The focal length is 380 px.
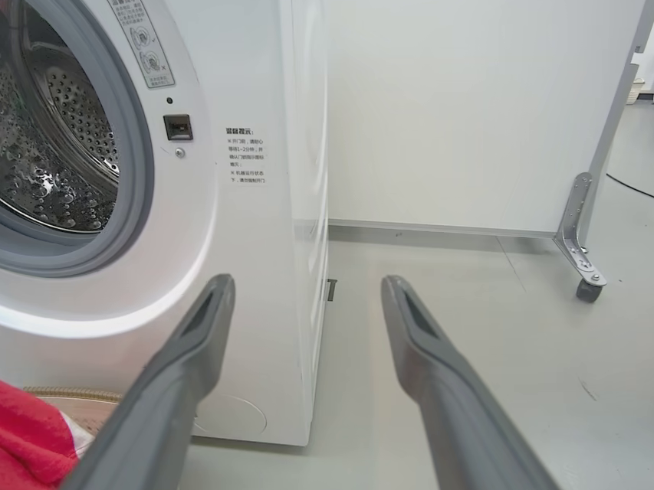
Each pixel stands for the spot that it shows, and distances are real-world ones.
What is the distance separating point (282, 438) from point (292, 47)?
46.1 cm

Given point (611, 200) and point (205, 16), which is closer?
point (205, 16)

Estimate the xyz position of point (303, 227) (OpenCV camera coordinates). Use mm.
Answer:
(-25, -18, 378)

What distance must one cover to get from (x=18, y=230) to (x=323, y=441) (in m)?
0.499

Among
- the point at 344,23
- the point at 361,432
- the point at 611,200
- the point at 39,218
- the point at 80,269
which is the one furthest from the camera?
the point at 611,200

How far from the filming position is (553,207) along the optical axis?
917mm

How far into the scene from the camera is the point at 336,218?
99.0 cm

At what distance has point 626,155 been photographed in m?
1.673

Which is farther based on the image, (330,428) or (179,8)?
(330,428)

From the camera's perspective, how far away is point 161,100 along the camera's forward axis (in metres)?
0.299

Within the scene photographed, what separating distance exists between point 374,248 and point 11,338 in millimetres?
797

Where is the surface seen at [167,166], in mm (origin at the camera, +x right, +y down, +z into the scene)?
(-140, -69, 324)

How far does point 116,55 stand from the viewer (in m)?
0.285

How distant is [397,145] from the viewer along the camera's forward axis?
2.881 ft

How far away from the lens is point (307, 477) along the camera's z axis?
0.489m

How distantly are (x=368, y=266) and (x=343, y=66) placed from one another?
0.440 m

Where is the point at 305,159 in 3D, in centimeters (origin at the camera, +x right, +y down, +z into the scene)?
(-2.2, -8.1, 36.9)

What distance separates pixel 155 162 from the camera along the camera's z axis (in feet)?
1.061

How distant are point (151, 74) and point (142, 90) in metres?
0.015

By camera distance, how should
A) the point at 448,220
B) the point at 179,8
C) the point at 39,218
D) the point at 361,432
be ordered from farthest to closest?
the point at 448,220 → the point at 361,432 → the point at 39,218 → the point at 179,8

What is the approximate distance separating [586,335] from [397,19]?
69.9cm

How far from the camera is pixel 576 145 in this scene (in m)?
0.840

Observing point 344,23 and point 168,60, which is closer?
point 168,60
